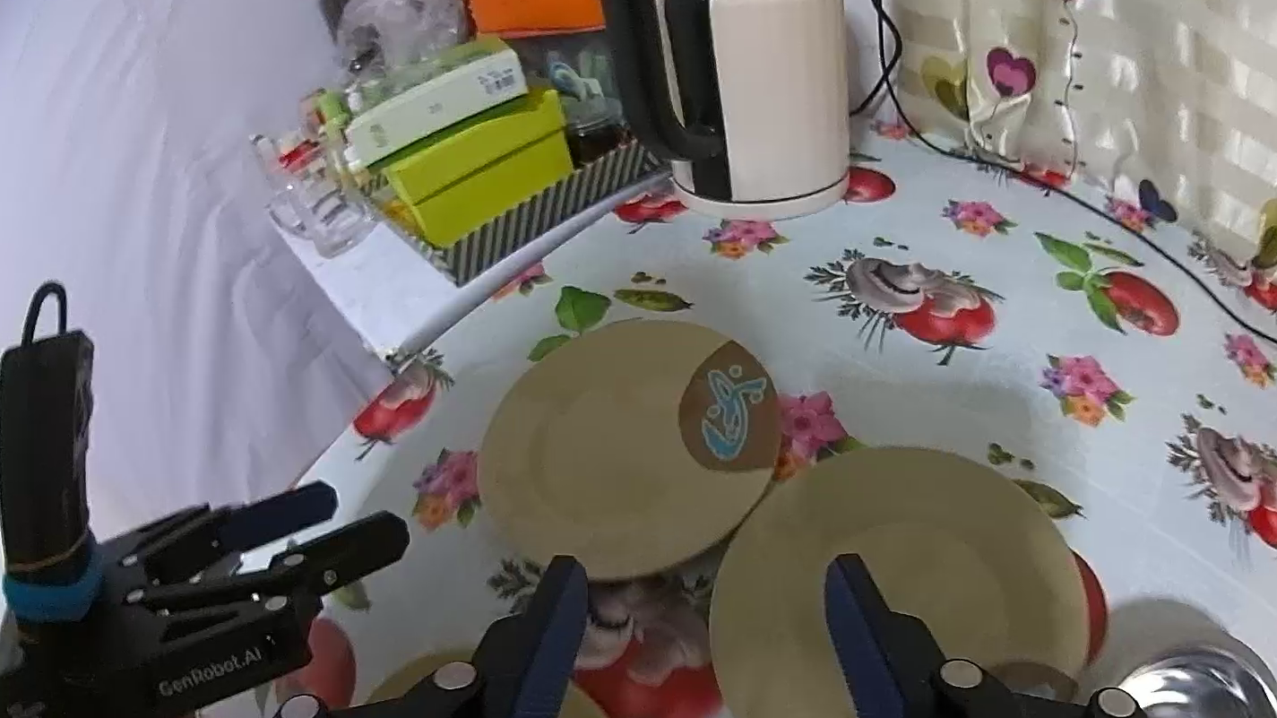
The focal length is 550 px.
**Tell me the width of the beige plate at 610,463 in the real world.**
14.4 cm

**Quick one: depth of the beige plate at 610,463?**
26.1 cm

